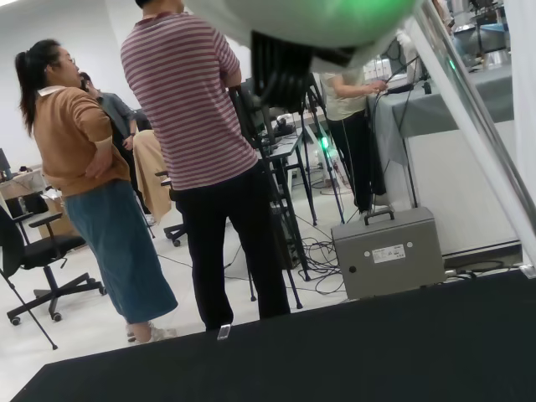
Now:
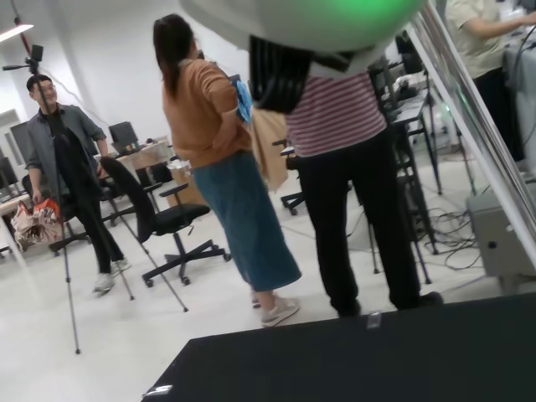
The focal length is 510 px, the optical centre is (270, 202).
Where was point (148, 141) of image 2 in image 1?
[22, 169]
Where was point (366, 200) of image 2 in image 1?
[239, 228]
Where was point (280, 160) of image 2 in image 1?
[164, 190]
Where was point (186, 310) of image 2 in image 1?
[55, 347]
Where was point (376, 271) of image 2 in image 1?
[253, 298]
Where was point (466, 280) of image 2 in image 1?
[331, 304]
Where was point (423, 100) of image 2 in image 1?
[297, 137]
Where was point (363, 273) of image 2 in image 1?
[241, 301]
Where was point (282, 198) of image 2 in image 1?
[165, 230]
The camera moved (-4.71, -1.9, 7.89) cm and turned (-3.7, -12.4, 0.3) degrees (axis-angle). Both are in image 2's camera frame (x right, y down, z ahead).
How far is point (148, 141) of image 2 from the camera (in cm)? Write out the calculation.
In image 1: (22, 169)
Lens distortion: small
Corrected for the turn = (22, 169) rotated by (3.7, 12.4, -0.3) degrees = (146, 140)
Disparity in x = 146 − 148 = -2 px, too small to triangulate
Depth by eye ≈ 752.0 cm
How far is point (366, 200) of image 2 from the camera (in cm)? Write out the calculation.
In image 1: (239, 228)
Lens distortion: small
Corrected for the turn = (239, 228) rotated by (3.7, 12.4, -0.3) degrees = (350, 195)
Disparity in x = 350 − 366 = -16 px
Pixels from centre = 350 − 270 = 80 px
Depth = (focal length × move right − pixels from centre × move ahead) ÷ disparity = (510 × (-4.71) − 80 × 7.89) ÷ (-16) = (-2402.1 − 631.2) ÷ (-16) = -3033.3 ÷ (-16) = 189.6 cm
